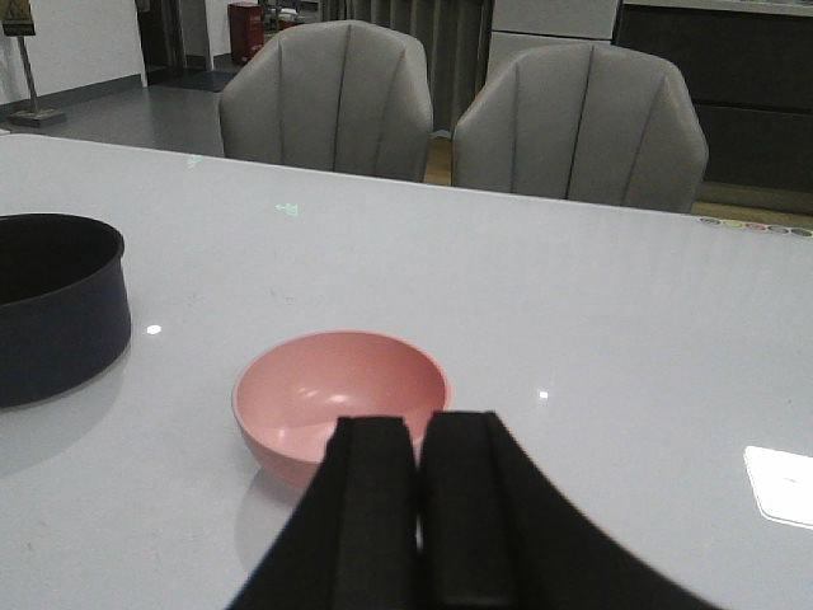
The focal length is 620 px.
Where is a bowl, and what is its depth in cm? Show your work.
Pixel: (314, 380)
Edges: (242, 433), (438, 365)
Apparent size = sqrt((438 - 242)^2 + (433 - 365)^2) = 207 px
Actual size ≈ 13.2 cm
Depth = focal length * actual size / apparent size = 620 * 13.2 / 207 = 39.5 cm
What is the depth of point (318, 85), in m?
1.40
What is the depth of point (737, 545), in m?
0.37
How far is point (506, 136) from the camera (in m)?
1.26
